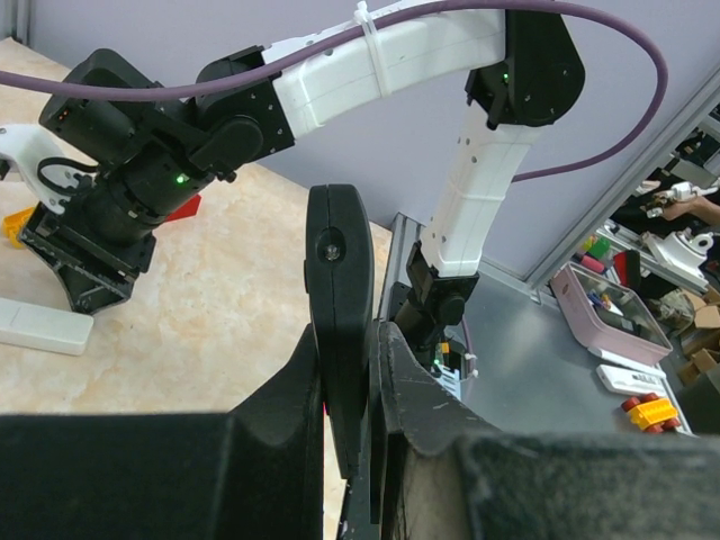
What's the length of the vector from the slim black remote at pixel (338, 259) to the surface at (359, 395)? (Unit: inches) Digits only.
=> 1.3
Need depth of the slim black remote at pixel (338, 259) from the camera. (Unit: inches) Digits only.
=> 4.0
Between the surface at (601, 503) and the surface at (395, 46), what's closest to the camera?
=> surface at (601, 503)
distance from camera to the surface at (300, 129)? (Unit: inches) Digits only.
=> 14.8
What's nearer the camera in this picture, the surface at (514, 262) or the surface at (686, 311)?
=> surface at (514, 262)
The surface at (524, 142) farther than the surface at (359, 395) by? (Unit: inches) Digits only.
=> 13.2
